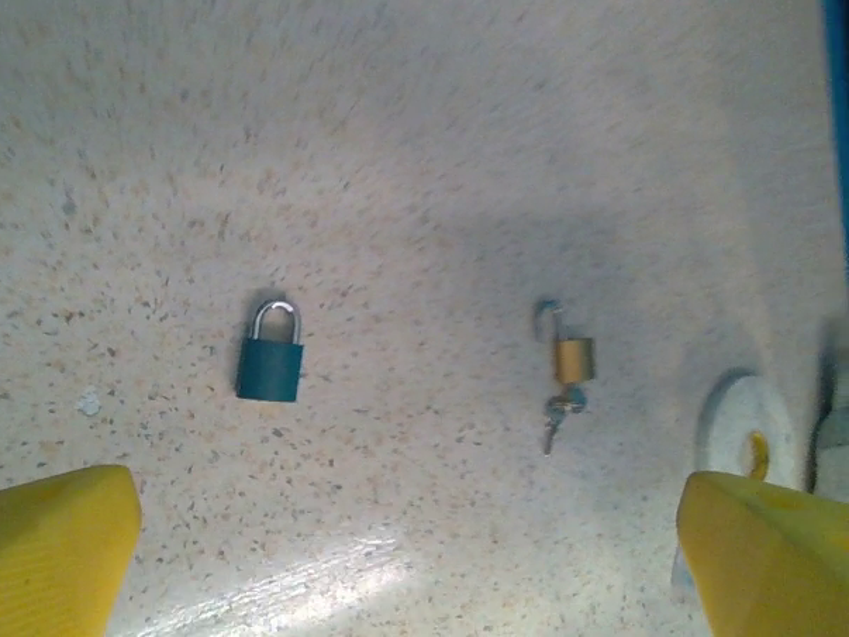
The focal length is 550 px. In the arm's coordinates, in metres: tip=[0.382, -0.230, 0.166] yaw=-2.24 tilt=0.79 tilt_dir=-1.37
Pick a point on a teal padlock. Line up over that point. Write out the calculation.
Teal padlock: at (268, 372)
Going straight down, the gripper lands at: (206, 414)
Gap right in the image ≈ 0.021 m
Gap up in the image ≈ 0.017 m
Image right, in the arm's axes = (cos(yaw), sin(yaw)) = (cos(-2.24), sin(-2.24)) = (-0.620, -0.784)
Image up, in the arm's axes = (-sin(yaw), cos(yaw)) = (0.784, -0.620)
Move = gap right × image right + gap up × image up = 0.021 × (-0.620, -0.784) + 0.017 × (0.784, -0.620) = (0.000, -0.027) m
Target = tip + move = (0.382, -0.230) + (0.000, -0.027) = (0.382, -0.257) m
Length of the move = √(0.000² + (-0.027)²) = 0.027 m
Lined up before the move (within 0.02 m)? 0.027 ≥ 0.02, so no
